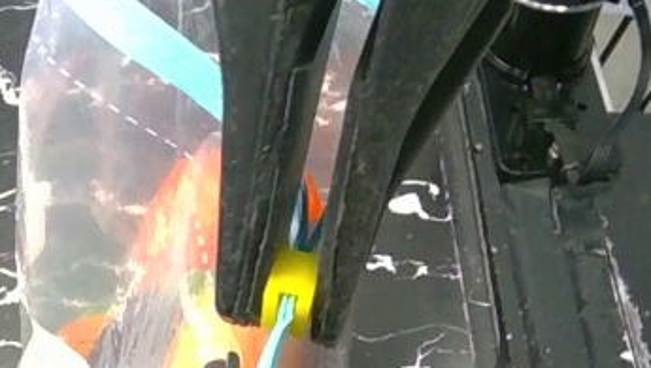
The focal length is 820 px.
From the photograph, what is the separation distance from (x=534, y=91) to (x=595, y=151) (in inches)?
3.16

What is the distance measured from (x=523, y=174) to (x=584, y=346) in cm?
11.0

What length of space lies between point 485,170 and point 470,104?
5.1 centimetres

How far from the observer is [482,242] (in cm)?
45.8

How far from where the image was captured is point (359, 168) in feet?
0.402

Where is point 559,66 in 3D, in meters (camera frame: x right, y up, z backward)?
(0.139, 0.068, -0.514)

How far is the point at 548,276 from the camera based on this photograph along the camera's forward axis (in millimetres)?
445

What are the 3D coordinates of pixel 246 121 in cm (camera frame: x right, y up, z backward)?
(-1.2, 0.9, -12.0)

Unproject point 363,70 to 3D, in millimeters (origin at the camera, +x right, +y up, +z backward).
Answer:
(5, 16, -119)

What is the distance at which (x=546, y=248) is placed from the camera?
456 millimetres

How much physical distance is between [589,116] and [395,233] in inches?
5.70

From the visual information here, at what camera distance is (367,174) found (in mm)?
123

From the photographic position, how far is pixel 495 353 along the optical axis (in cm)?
41.6

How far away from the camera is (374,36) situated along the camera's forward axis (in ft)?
0.379

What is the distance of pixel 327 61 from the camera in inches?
5.27

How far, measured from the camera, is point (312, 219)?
0.468 ft
